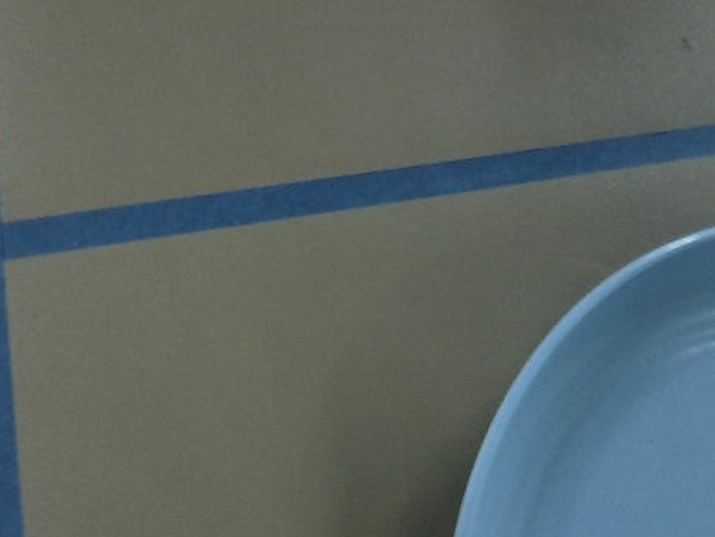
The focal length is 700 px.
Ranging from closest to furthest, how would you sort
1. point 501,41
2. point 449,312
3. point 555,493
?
1. point 555,493
2. point 449,312
3. point 501,41

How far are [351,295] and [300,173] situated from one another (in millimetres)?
37

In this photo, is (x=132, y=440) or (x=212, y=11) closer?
(x=132, y=440)

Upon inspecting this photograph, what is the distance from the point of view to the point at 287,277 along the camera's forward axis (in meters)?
0.187

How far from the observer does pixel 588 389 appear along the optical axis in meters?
0.170

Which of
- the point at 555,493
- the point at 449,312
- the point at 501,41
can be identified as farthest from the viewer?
the point at 501,41

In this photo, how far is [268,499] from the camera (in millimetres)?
172

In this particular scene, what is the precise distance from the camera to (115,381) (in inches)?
6.96

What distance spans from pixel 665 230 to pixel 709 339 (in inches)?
1.42

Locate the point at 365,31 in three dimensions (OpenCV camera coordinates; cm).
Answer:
(0.2, -6.9, 20.8)

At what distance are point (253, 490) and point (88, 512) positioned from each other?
0.038 meters

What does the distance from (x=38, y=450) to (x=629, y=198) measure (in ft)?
0.557

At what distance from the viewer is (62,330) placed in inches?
7.05

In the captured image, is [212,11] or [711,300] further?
[212,11]

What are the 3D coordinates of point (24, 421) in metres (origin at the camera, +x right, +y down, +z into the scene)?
(-0.080, 0.037, 0.173)

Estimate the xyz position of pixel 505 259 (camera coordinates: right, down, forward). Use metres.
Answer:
(0.041, -0.003, 0.192)

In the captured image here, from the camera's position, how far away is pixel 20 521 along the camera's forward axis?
0.547ft

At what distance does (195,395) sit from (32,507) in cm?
4.4

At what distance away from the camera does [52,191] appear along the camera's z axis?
18.9 cm

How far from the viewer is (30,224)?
7.31 inches

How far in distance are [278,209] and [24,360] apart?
0.073 metres

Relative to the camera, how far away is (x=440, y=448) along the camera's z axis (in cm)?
17.8
